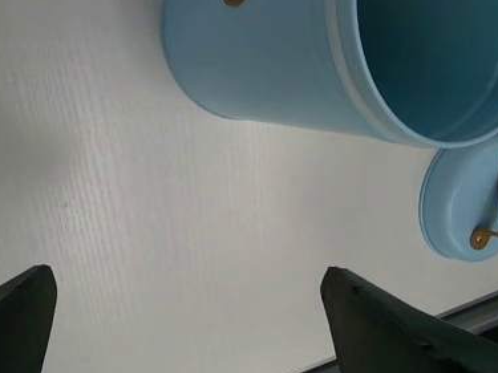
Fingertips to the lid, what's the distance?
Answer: around 32.8 centimeters
